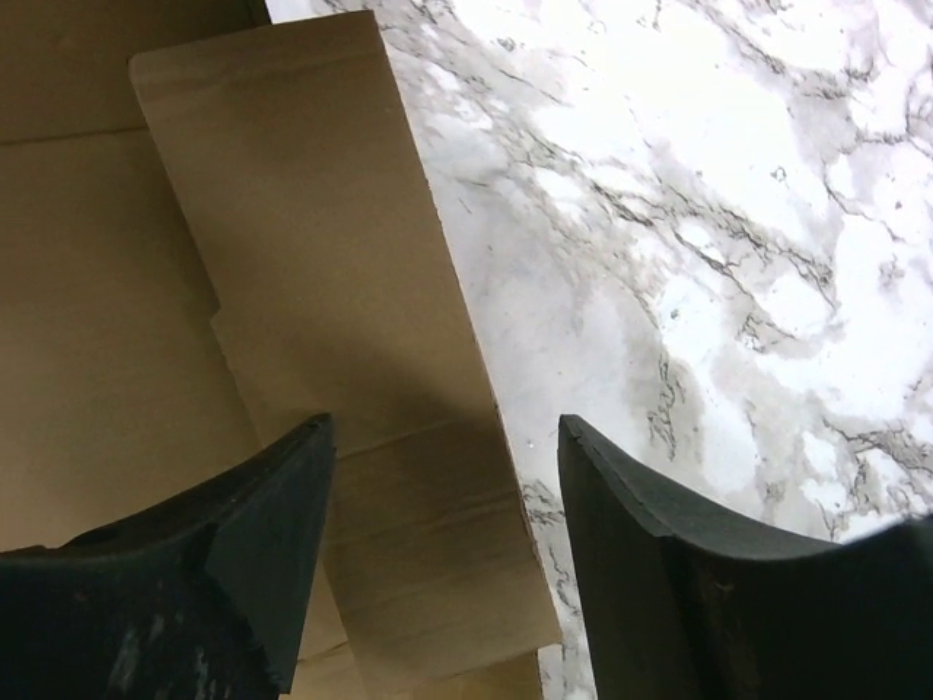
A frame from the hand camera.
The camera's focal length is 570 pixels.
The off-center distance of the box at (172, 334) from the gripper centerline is 0.08m to the left.
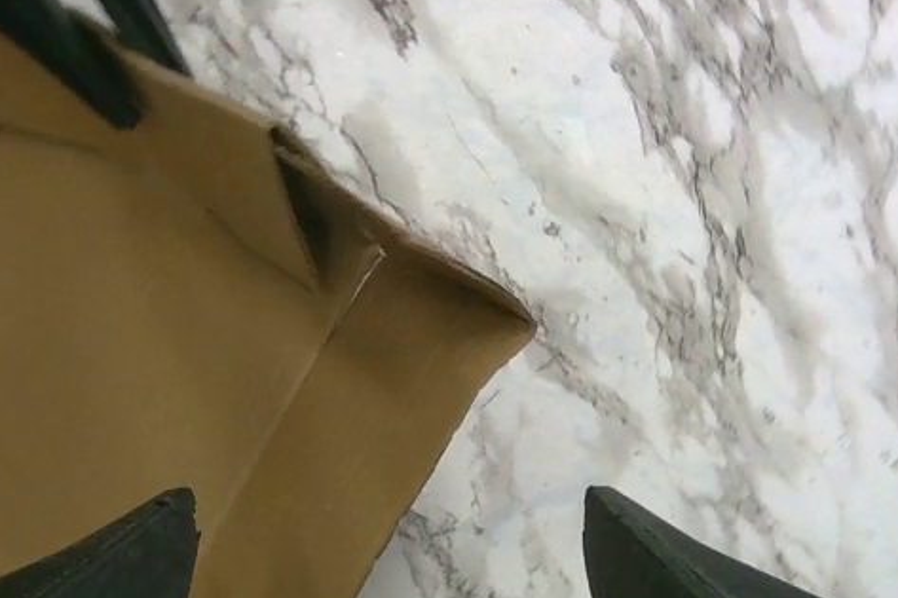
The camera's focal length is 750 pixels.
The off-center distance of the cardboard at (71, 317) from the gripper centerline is 0.12m to the left.
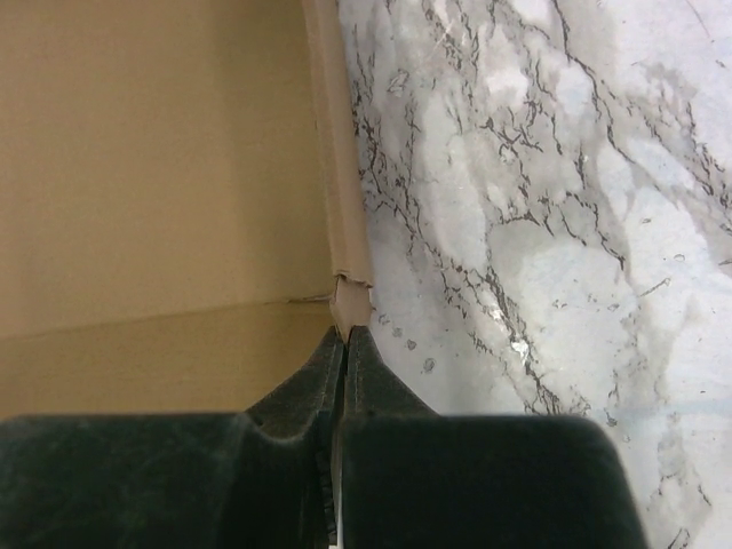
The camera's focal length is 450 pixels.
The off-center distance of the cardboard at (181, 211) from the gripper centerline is 0.08m to the left.
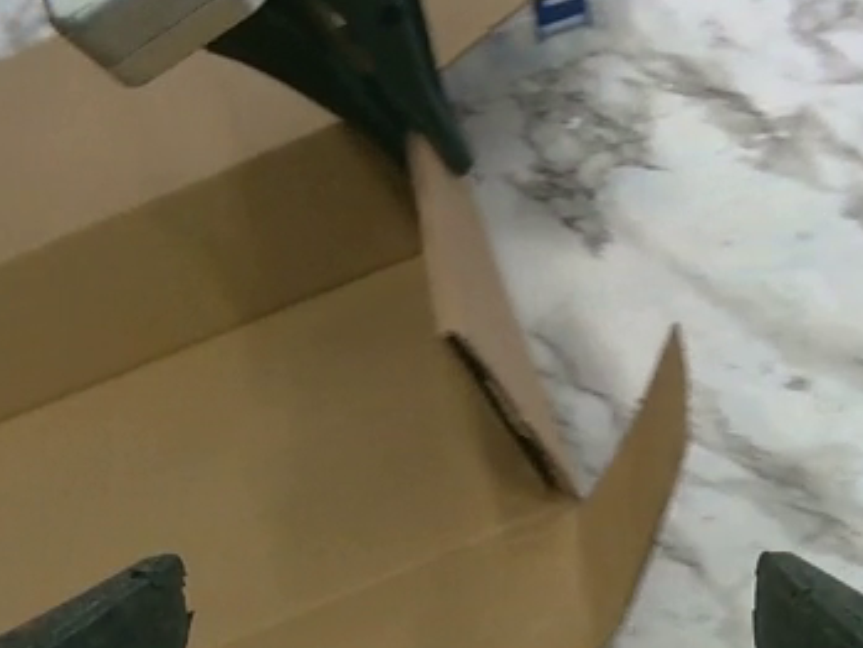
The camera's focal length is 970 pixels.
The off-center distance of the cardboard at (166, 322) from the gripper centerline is 0.13m to the left.
